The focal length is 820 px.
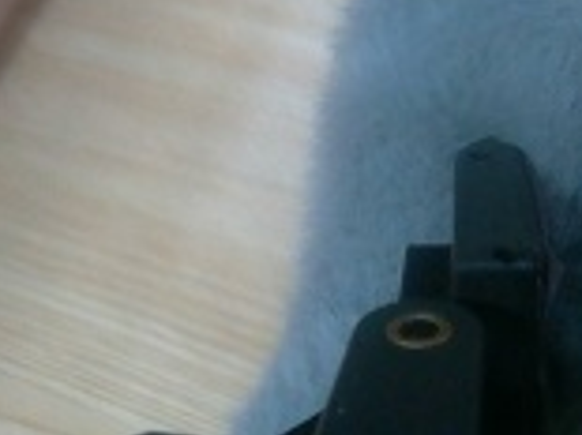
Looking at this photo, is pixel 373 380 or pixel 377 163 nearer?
pixel 373 380

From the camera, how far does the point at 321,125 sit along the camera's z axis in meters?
0.162

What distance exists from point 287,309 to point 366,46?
51 mm

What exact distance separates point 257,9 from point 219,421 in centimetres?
8.7

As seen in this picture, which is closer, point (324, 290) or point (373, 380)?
point (373, 380)

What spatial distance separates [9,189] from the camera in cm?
18.7

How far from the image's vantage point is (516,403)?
75 millimetres

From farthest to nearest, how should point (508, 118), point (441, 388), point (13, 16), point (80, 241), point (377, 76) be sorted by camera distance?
point (13, 16), point (80, 241), point (377, 76), point (508, 118), point (441, 388)

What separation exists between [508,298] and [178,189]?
104 millimetres

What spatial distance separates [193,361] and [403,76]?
0.064 metres

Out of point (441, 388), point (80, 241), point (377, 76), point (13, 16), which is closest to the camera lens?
point (441, 388)

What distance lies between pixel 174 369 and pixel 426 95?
68 millimetres

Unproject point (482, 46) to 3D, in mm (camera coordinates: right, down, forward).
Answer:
(31, -28, 130)

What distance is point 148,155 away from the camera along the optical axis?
0.580 feet

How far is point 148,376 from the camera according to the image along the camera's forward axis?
15.8cm

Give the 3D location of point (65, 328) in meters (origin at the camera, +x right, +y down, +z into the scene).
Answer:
(-0.041, 0.021, 0.169)

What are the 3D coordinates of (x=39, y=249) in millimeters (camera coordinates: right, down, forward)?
(-48, 6, 178)

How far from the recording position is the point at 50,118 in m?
0.190

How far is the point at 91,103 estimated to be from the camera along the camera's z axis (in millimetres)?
188

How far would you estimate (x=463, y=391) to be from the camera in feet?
0.209

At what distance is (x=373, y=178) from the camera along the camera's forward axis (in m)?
0.137
